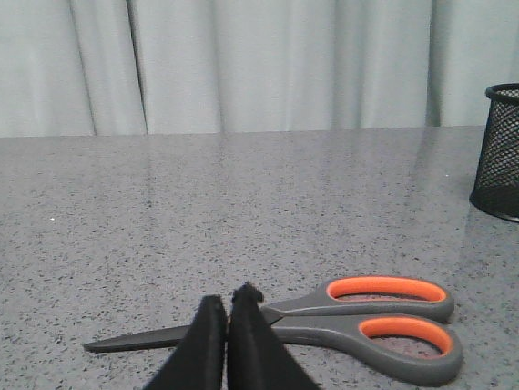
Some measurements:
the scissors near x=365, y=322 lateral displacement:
right 2.9 inches
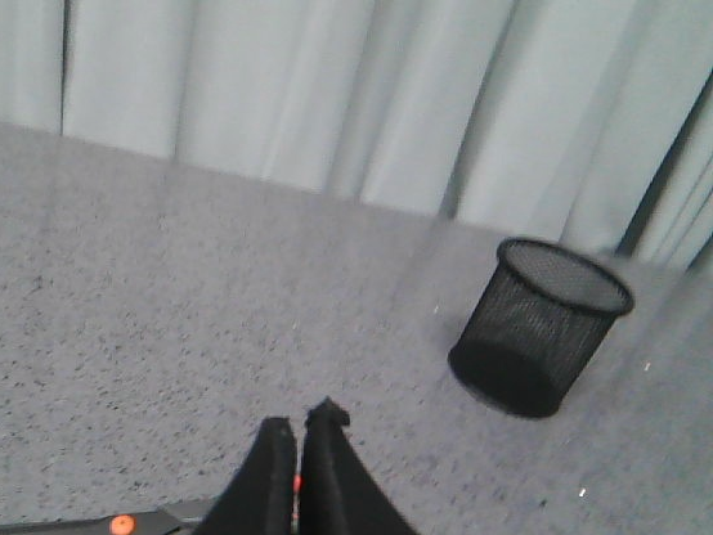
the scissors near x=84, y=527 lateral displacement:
left 3.6 inches
